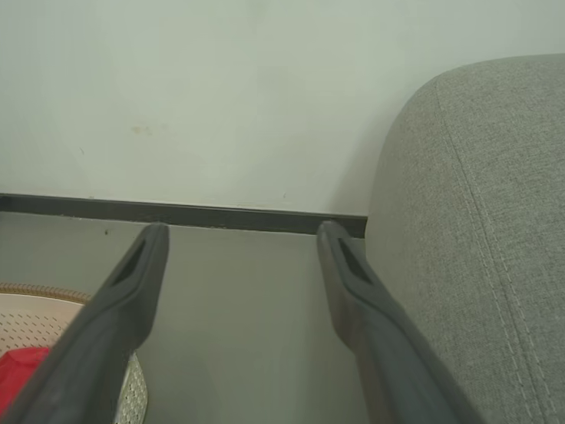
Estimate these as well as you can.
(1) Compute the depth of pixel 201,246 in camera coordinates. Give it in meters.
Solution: 0.646
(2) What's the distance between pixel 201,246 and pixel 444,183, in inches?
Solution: 18.4
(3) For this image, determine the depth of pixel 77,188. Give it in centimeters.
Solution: 67.8
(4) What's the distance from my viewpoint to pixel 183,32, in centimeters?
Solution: 46.1
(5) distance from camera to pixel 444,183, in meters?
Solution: 0.258
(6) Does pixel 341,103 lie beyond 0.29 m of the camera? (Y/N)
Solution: Y
